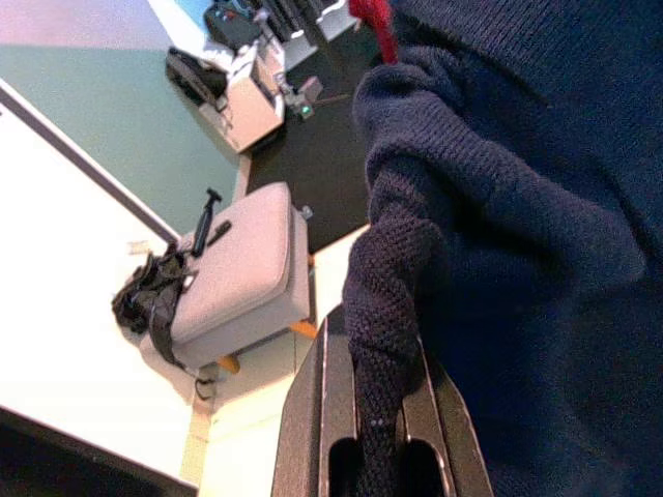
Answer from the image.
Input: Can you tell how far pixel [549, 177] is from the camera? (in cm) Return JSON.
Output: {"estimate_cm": 9.1}
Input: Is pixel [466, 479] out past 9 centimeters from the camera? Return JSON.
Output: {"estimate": false}
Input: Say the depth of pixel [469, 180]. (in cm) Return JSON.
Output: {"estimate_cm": 7.7}
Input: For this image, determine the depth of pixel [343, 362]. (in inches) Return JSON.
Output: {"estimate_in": 2.8}
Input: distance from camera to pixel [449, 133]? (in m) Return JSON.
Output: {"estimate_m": 0.080}
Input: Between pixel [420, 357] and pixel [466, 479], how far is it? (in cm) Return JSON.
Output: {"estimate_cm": 2.1}
